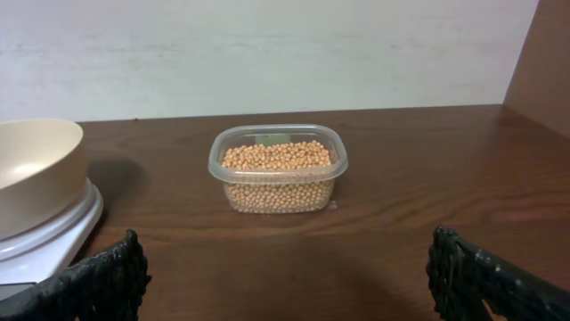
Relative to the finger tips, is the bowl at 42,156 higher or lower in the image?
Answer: Higher
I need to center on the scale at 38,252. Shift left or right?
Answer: Left
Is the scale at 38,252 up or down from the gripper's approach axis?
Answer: Down
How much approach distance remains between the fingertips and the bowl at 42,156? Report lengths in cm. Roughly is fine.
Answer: 25 cm
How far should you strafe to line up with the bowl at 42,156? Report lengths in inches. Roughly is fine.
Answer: 12 in left
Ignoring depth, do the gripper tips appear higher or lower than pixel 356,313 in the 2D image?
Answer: Higher
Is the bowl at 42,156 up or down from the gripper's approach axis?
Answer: Down
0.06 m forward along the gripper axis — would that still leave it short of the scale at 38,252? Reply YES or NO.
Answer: YES
